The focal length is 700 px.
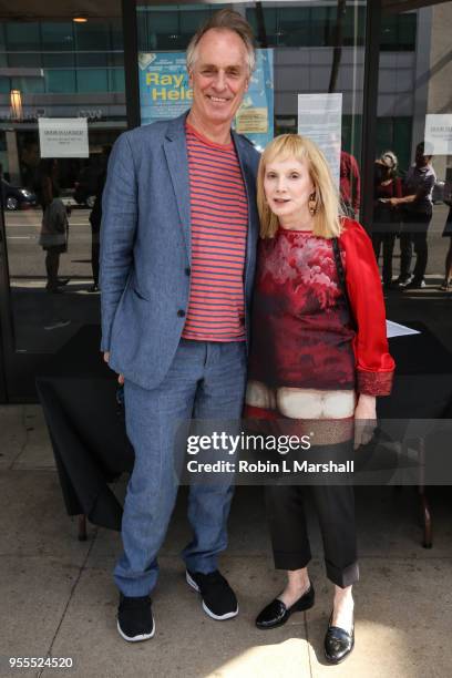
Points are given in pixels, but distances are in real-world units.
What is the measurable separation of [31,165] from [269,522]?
9.05ft

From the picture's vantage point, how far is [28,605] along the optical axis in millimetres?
2545

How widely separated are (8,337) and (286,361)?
2.76 metres

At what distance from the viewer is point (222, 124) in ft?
7.13

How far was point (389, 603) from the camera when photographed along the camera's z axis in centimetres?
254

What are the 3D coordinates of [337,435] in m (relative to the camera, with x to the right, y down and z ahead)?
(0.34, 0.30, 2.16)

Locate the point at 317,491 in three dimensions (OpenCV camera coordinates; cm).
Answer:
(29, 48, 221)

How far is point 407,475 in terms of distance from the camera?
10.4 feet

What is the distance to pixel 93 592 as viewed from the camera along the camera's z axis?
263 centimetres

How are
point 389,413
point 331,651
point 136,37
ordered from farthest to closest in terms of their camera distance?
point 136,37
point 389,413
point 331,651

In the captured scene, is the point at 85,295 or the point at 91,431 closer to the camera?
the point at 91,431

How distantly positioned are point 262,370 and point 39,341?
8.54 feet

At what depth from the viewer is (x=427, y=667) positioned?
222 centimetres

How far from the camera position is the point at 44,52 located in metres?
4.02

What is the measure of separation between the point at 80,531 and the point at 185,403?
1020 mm

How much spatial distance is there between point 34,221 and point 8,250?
0.24 m

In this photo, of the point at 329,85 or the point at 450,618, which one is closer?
the point at 450,618

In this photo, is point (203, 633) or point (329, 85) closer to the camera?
point (203, 633)

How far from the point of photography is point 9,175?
13.7 ft

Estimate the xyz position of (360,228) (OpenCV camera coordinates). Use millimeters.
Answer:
(403, -330, 2104)

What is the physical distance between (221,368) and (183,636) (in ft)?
3.05

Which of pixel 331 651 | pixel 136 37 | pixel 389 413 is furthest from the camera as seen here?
pixel 136 37

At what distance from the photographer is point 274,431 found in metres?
2.26
